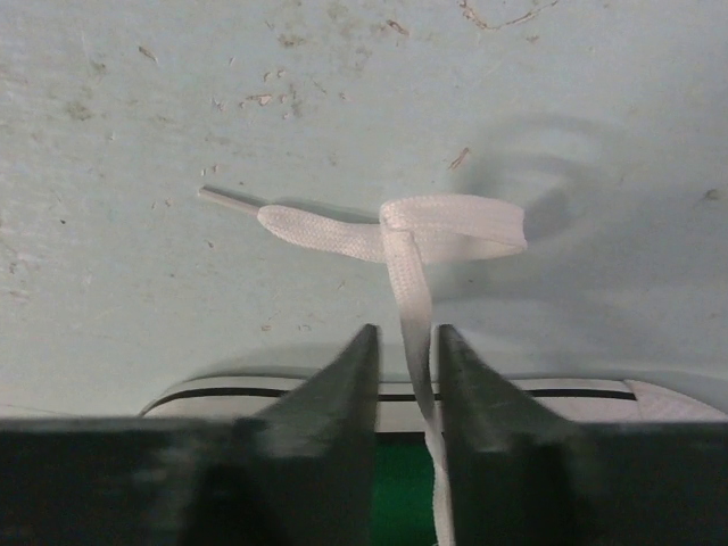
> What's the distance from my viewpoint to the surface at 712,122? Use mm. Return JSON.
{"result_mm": 126}
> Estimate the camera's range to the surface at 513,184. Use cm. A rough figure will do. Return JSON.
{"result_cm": 14}
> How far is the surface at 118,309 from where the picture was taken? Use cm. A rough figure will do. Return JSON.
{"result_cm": 17}
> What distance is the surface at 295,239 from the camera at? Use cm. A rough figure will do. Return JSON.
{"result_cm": 15}
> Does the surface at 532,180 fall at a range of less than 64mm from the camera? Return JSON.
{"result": false}
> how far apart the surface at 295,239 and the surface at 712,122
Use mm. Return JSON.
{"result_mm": 123}
